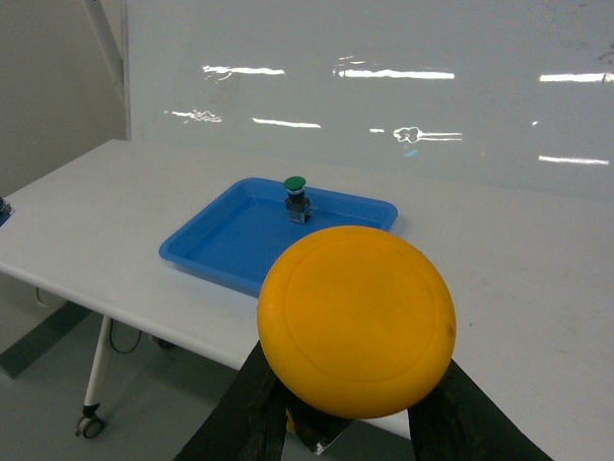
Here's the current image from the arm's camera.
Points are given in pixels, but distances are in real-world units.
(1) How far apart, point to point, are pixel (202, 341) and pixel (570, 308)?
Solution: 47.2 centimeters
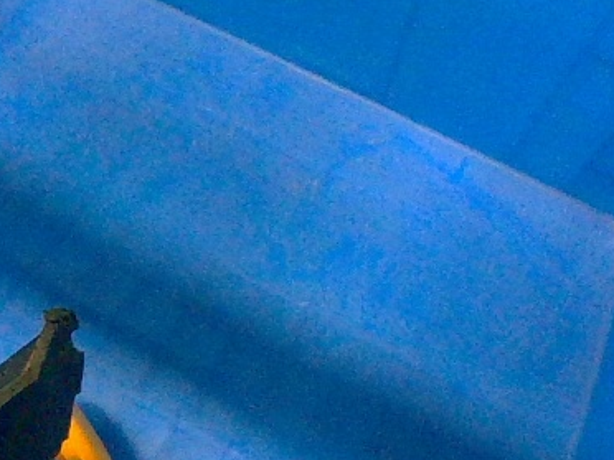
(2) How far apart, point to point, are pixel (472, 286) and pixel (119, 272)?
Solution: 14.7 centimeters
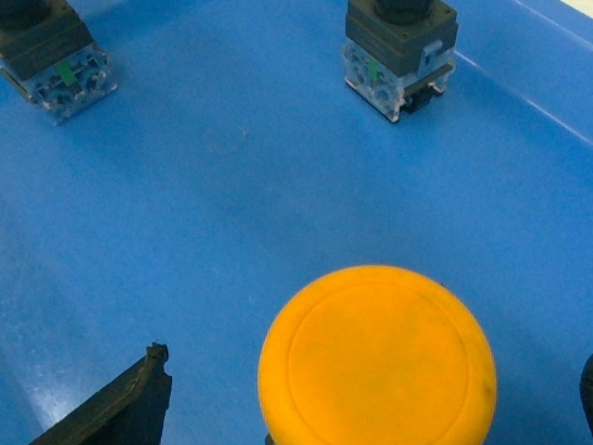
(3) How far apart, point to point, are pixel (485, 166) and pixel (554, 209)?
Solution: 2.9 centimeters
